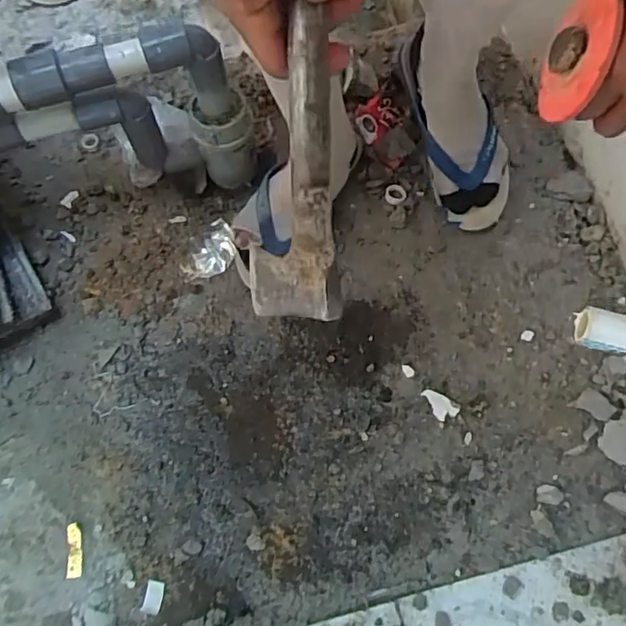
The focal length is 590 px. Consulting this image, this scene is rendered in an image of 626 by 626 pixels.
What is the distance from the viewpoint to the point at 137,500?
0.664m

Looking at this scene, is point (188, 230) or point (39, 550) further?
point (188, 230)

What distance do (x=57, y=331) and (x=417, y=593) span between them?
518mm

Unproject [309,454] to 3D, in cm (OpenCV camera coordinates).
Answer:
(-0.4, 16.2, 67.5)

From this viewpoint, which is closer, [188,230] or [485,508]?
[485,508]

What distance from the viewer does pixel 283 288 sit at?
362 millimetres

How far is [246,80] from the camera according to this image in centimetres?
84.4

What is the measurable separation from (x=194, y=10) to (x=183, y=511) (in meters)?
0.715

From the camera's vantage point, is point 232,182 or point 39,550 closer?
point 39,550

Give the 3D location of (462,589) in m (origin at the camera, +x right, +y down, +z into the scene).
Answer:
(0.153, 0.284, 0.605)

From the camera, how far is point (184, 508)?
0.660 metres

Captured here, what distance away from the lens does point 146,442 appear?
0.686m

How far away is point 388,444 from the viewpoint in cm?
67.1

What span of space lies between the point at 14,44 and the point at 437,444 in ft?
2.685

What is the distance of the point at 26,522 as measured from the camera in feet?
2.166

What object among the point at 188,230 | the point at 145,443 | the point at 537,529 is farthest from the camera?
the point at 188,230

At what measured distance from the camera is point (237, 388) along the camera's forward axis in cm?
70.5

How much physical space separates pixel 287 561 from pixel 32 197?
57.1 centimetres

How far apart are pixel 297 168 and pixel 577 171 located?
541 mm

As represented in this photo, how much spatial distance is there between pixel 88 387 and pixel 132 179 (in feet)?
0.920

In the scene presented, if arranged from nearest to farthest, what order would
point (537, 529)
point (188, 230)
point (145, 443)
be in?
point (537, 529)
point (145, 443)
point (188, 230)

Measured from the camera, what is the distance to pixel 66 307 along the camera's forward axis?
74.1 cm

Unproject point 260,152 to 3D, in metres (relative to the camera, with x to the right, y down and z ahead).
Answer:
(-0.071, -0.217, 0.806)
